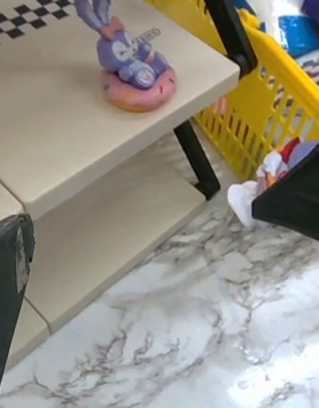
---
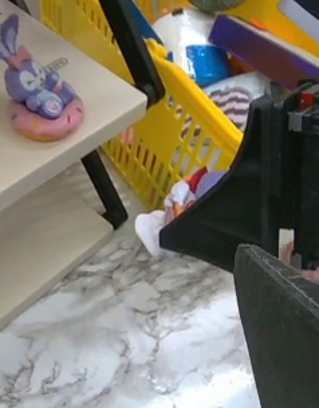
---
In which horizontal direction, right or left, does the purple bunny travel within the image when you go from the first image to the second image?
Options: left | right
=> left
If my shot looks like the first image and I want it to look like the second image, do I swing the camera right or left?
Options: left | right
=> right
